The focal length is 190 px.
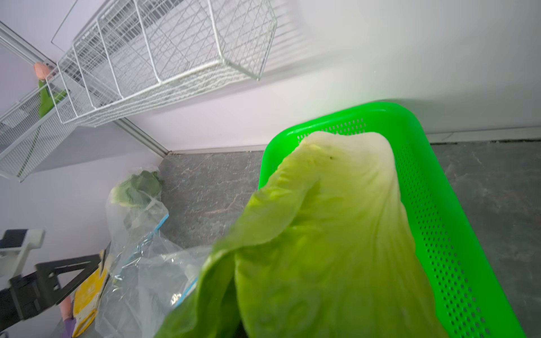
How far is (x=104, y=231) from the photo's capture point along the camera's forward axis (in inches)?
26.81

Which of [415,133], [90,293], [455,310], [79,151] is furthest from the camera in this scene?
[79,151]

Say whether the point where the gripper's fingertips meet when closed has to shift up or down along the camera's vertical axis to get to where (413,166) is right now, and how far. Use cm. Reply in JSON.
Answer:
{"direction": "up", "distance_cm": 4.7}

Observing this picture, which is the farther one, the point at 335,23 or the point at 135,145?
the point at 135,145

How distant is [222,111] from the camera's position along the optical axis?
1.699 feet

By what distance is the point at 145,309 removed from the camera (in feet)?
1.451

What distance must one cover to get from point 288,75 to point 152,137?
697mm

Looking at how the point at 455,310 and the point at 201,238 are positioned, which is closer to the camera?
the point at 455,310

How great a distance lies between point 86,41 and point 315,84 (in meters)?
0.475

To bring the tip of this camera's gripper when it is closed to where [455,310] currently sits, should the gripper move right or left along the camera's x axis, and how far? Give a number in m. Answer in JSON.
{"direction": "right", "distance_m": 0.195}

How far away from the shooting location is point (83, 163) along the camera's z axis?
25.48 inches

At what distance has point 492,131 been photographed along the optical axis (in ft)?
1.038

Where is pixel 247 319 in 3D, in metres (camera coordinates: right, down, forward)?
(-0.008, 0.049, 0.064)

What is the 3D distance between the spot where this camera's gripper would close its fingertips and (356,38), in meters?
0.317

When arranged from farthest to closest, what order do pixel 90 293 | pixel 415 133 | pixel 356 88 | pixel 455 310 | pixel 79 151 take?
1. pixel 79 151
2. pixel 90 293
3. pixel 356 88
4. pixel 415 133
5. pixel 455 310

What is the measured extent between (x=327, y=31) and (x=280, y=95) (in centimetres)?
14.8

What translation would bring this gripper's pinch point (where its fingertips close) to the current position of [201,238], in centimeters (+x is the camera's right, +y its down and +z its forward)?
(-18.0, 12.6, 38.6)

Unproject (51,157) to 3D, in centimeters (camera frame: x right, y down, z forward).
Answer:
(-68.4, -1.8, 58.7)

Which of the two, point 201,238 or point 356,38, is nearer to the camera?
point 356,38

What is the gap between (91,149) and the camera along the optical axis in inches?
26.31

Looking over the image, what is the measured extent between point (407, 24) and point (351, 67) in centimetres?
8.3

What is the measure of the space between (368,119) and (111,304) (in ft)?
2.447

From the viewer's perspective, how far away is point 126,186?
619mm

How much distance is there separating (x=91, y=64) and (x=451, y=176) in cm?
79.4

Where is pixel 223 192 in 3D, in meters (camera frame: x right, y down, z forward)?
(-0.137, 0.073, 0.535)

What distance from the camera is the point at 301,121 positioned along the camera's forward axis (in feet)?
1.464

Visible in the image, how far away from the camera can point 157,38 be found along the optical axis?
361 millimetres
